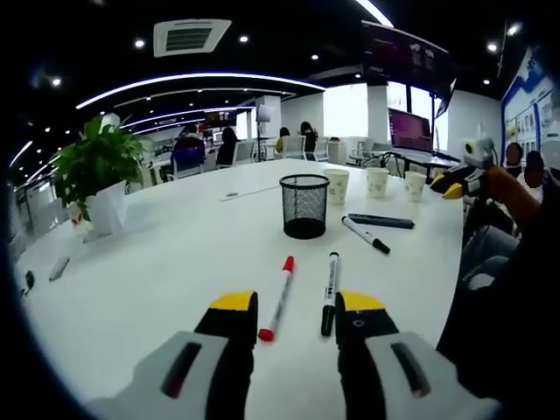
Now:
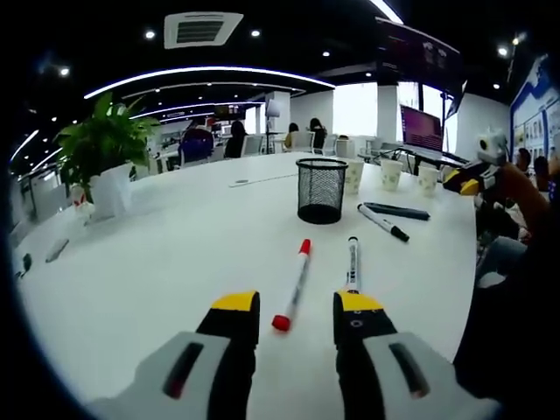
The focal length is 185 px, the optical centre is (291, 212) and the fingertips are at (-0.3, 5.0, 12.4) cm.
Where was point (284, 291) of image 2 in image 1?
[269, 306]
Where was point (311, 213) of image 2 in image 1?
[296, 227]
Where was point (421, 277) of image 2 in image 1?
[399, 289]
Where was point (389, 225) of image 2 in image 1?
[371, 237]
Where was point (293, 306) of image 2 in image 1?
[276, 321]
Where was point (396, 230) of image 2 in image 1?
[378, 242]
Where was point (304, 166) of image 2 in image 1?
[287, 185]
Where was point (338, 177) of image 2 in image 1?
[320, 194]
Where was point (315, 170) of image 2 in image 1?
[298, 187]
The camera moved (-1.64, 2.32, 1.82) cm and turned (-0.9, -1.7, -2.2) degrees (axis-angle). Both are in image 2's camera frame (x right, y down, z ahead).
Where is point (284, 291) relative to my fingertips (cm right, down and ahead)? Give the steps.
Same point in image 1: (269, 306)
Lens distortion: too large to triangulate
Estimated depth ~ 17.0 cm
Right of the camera ~ -0.7 cm
Down from the camera ~ 7.7 cm
From the fingertips = (right, down, depth) - fingertips = (-0.7, 7.7, 17.0) - (-0.3, 5.0, 12.4) = (-0.4, 2.7, 4.6) cm
Between the fingers? no
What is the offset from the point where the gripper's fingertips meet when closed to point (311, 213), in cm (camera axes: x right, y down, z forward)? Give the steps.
Same point in image 1: (296, 227)
Lens distortion: too large to triangulate
Estimated depth ~ 30.9 cm
Right of the camera = (x - centre x) * depth / focal length = (311 - 291) * 30.9 / 185 = 3.3 cm
Down from the camera = (y - centre y) * depth / focal length = (213 - 212) * 30.9 / 185 = 0.2 cm
From the fingertips = (right, down, depth) - fingertips = (3.3, 0.2, 30.9) - (-0.3, 5.0, 12.4) = (3.6, -4.8, 18.5) cm
Between the fingers? no
